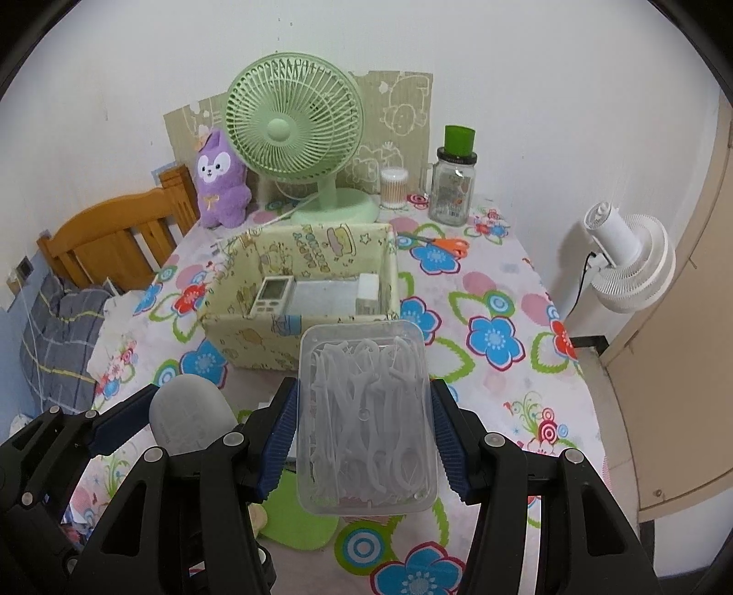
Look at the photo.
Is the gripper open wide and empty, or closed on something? The gripper is closed on a clear plastic container.
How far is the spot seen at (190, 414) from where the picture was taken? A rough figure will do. about 108 millimetres
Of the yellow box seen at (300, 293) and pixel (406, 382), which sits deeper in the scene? the yellow box seen at (300, 293)
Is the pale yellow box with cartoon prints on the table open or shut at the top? The box is open at the top.
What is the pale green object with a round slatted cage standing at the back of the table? An electric fan
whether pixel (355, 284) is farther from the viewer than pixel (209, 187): no
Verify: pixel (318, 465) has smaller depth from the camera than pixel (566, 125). yes
